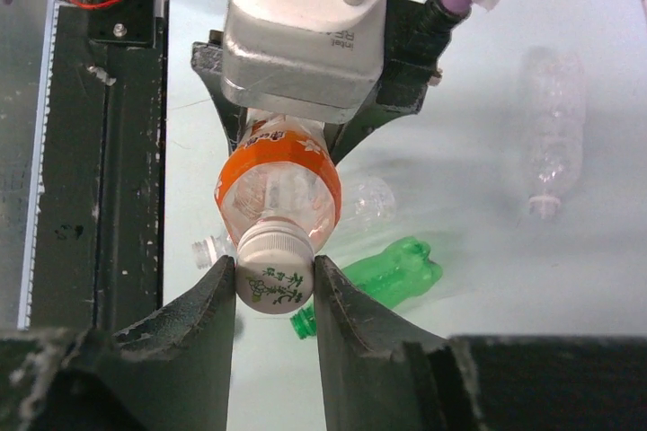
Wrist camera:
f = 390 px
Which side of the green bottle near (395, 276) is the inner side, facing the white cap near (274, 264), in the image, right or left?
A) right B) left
B)
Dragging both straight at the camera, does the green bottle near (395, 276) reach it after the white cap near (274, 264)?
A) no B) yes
B)
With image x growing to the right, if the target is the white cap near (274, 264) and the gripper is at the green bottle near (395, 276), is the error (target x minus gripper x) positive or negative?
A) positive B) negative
B)
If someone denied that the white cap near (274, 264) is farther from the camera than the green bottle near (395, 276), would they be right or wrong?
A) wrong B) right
B)
